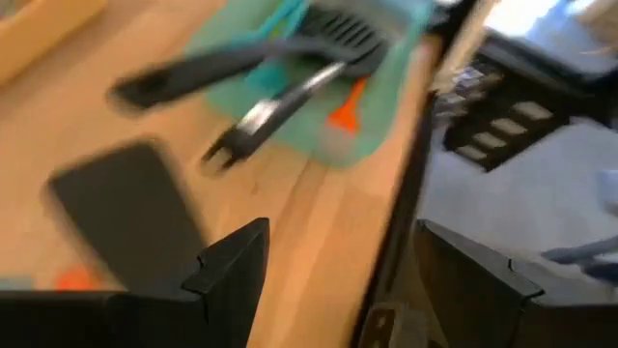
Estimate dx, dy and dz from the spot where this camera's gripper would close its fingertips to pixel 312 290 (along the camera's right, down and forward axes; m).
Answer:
(-0.010, 0.077, 0.155)

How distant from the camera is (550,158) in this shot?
1.67 metres

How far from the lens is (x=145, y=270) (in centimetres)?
23.0

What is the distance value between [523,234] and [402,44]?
4.293 ft

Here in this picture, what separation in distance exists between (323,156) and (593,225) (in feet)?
6.00

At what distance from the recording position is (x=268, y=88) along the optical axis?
336 mm

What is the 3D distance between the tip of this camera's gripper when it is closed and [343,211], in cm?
19.7

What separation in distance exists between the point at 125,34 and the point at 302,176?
0.795 feet

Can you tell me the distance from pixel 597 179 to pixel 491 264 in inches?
87.35

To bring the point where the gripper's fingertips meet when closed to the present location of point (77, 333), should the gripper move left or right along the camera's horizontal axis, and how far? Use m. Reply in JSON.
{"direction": "left", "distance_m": 0.038}

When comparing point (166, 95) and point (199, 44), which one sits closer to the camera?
point (166, 95)

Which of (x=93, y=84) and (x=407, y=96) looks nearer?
(x=93, y=84)

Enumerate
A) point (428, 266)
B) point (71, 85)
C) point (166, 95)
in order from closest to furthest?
point (428, 266), point (166, 95), point (71, 85)

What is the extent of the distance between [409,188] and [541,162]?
169.3 cm

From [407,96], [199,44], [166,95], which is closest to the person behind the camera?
[166,95]

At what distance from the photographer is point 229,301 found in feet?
0.23

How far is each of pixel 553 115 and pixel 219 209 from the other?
0.51 m

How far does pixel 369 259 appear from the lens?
0.29m

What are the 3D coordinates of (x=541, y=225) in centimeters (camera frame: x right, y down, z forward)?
(105.4, 22.3, 142.2)

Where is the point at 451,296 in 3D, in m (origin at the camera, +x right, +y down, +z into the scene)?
(0.037, 0.032, 0.082)

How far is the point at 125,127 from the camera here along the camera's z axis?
11.15 inches

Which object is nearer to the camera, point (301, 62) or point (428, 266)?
point (428, 266)

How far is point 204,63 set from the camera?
0.21 meters

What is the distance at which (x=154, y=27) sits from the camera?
342mm

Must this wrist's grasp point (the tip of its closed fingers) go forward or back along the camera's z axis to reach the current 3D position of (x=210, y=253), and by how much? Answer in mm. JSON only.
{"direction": "back", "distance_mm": 34}

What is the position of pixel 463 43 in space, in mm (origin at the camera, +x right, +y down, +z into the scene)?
(194, -171, 398)

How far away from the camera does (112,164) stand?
233mm
